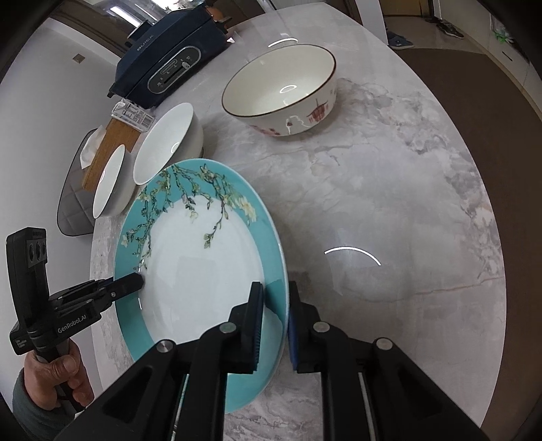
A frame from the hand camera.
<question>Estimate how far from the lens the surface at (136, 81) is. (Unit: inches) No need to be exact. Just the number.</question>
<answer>12</answer>
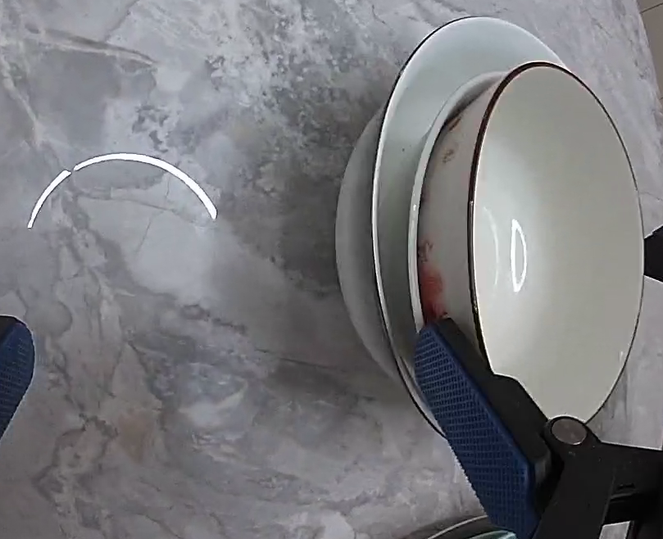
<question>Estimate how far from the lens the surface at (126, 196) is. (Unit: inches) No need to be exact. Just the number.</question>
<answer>6</answer>
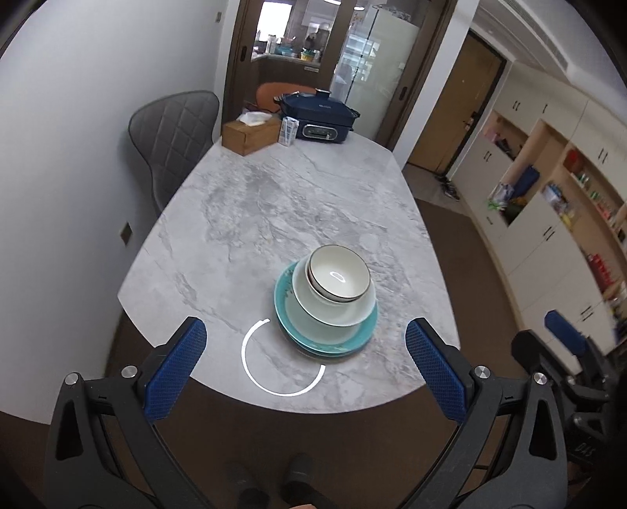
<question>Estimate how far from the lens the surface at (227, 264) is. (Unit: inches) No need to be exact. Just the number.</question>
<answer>20</answer>
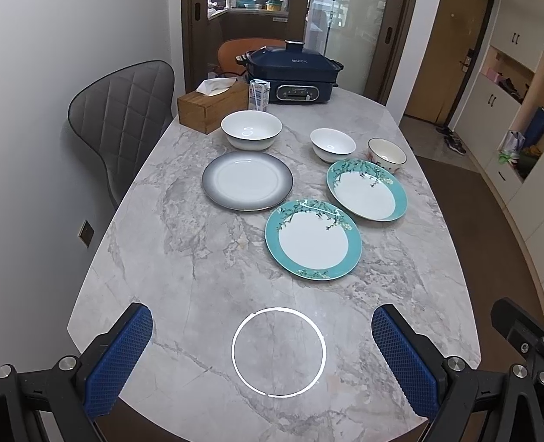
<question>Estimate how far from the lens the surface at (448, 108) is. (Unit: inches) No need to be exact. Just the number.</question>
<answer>104</answer>
